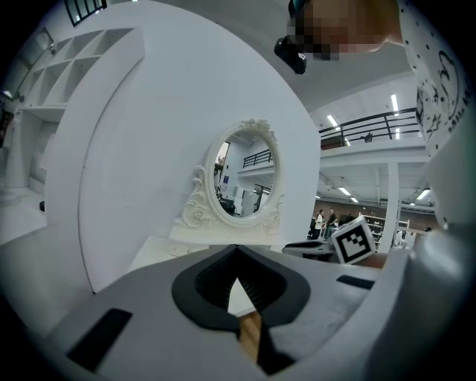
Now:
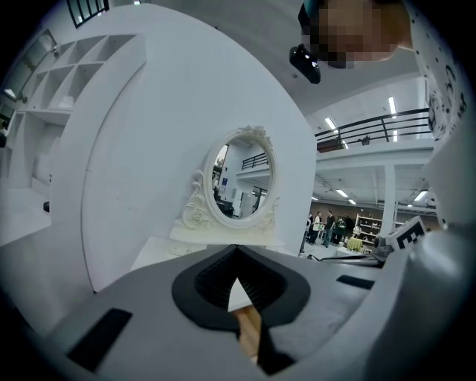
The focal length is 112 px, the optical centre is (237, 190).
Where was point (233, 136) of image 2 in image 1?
[236, 130]
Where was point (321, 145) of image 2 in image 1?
[324, 142]
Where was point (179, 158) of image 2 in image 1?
[179, 154]
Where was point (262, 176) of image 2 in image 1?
[264, 174]
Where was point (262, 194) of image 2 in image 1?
[264, 192]
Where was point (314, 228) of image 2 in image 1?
[317, 227]
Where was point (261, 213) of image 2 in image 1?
[265, 211]
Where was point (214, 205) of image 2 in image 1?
[216, 203]
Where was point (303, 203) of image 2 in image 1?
[307, 201]
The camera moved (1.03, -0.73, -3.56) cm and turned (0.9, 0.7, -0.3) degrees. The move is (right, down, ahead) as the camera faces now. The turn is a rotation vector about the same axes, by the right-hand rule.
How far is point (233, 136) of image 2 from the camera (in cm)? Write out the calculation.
In image 1: (236, 130)
Lens distortion: small
Without the rotation = (236, 130) rotated by (-0.9, -0.7, 0.3) degrees = (235, 132)
Disparity in y = 132 - 136 = -4 px, too small to triangulate
Depth ≈ 65.6 cm
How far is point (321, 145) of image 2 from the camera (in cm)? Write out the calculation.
In image 1: (324, 142)
Lens distortion: too large to triangulate
Depth ≈ 302.3 cm
